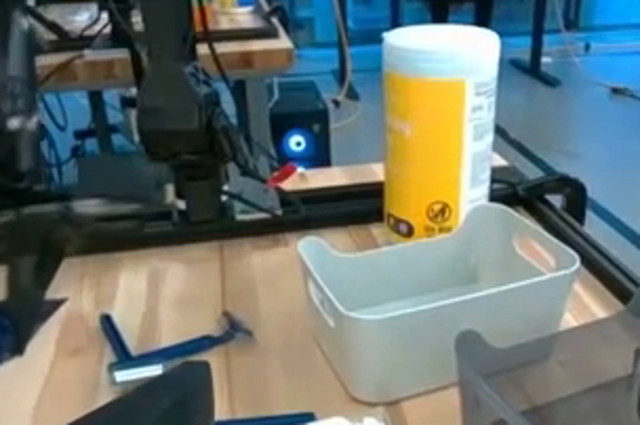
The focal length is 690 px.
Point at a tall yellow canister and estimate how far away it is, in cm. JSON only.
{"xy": [438, 55], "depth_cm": 59.4}
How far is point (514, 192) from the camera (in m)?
0.778
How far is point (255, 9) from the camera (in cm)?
208.9
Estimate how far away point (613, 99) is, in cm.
449.1
